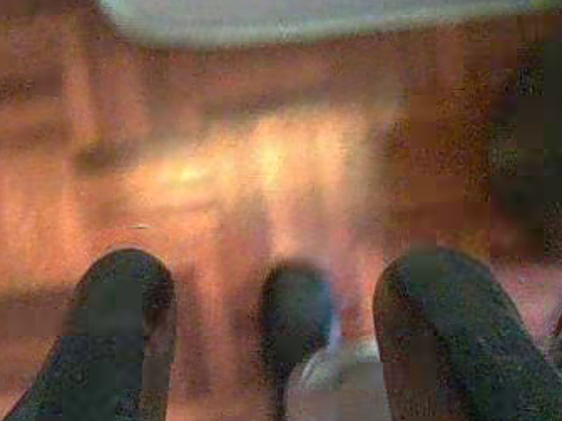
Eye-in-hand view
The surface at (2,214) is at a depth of 62 cm.
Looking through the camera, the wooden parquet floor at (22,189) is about 62 cm away.
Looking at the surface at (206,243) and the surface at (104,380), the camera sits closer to the surface at (104,380).
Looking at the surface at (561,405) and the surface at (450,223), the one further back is the surface at (450,223).
